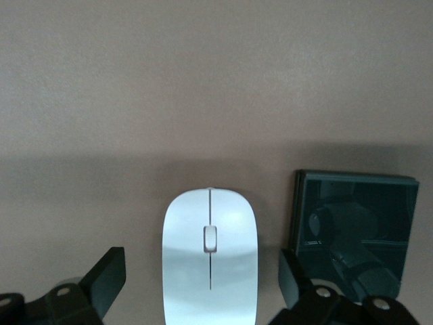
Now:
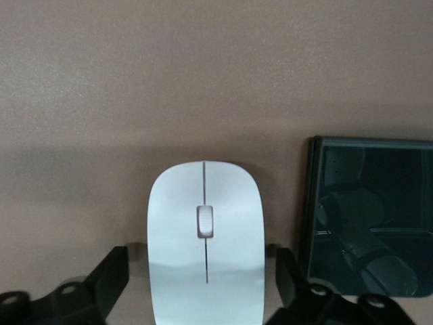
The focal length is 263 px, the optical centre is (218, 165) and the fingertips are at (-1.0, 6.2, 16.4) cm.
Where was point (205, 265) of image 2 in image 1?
[209, 275]
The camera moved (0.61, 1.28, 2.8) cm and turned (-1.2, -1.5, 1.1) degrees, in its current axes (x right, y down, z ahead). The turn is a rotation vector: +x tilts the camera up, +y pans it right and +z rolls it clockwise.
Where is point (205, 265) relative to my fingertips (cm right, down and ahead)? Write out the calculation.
In image 1: (209, 275)
Lens distortion: small
With the camera's turn undone = (209, 275) rotated by (1.2, 1.5, -1.1) degrees = (218, 269)
Shift in x = 218 - 205 = 13 px
Pixels from centre = 218 - 218 = 0 px
Depth = (focal length · move right - pixels from centre · move ahead) / shift = (263 · 0.61 - 0 · 2.8) / 13 = (160.43 - 0) / 13 = 160.43 / 13 = 12.3 cm
Right of the camera = (x - centre x) · depth / focal length = (205 - 218) · 12.3 / 263 = -0.6 cm
Down from the camera = (y - centre y) · depth / focal length = (265 - 165) · 12.3 / 263 = 4.7 cm
Offset = (right, down, depth) - fingertips = (-0.6, 4.7, 12.3) - (-1.0, 6.2, 16.4) = (0.4, -1.5, -4.1) cm
Between the fingers? no
